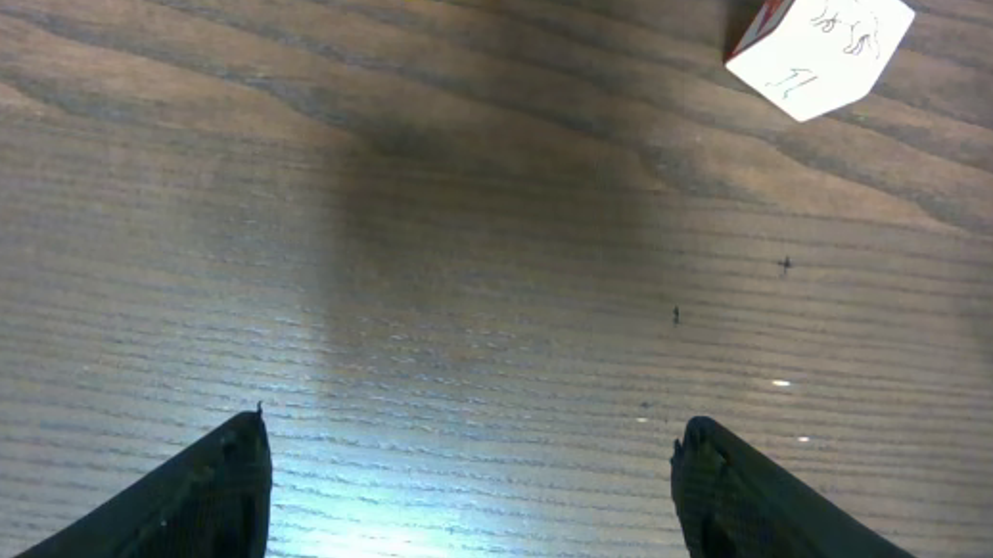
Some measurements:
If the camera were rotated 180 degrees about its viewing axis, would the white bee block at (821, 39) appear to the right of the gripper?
no

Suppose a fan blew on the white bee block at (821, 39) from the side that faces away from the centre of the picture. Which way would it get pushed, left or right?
left

